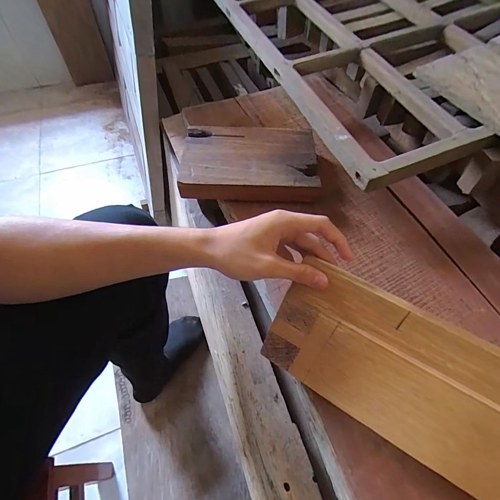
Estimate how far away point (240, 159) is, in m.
0.482
